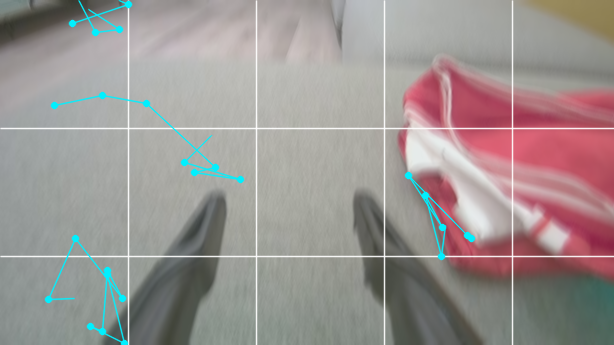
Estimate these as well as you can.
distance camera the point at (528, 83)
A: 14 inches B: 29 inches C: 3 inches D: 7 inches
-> A
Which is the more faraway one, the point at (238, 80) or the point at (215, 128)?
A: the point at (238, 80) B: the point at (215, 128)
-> A
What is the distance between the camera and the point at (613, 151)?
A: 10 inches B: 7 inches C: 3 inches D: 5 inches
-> B
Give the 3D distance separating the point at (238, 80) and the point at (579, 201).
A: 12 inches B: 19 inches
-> A
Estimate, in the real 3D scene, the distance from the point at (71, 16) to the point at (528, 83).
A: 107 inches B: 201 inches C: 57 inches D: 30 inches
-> A
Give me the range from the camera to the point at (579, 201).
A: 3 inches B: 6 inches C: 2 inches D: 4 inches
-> B
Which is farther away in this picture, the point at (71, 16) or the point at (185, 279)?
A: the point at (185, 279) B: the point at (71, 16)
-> B
